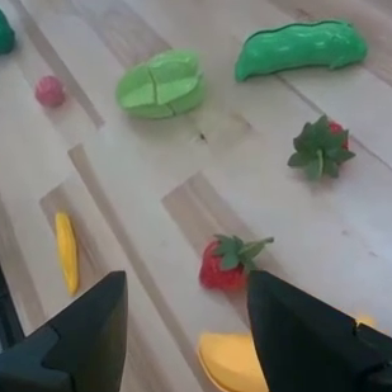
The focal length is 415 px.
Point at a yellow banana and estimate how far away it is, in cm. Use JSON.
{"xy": [231, 365], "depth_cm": 22.2}
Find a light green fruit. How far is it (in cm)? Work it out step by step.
Pixel: (161, 84)
Endpoints: (115, 97), (202, 75)
Apparent span = √((202 - 115)² + (97 - 75)²) = 90 px
Actual span ≈ 7.2 cm
Distance = focal length × actual span / apparent span = 415 × 7.2 / 90 = 33.2 cm
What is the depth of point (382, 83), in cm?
28.9
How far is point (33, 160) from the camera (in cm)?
38.5
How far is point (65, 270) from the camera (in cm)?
31.1
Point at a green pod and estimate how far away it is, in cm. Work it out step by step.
Pixel: (299, 48)
Endpoints: (238, 56), (363, 40)
Apparent span = √((363 - 238)² + (56 - 40)²) = 126 px
Actual span ≈ 8.7 cm
Distance = focal length × actual span / apparent span = 415 × 8.7 / 126 = 28.7 cm
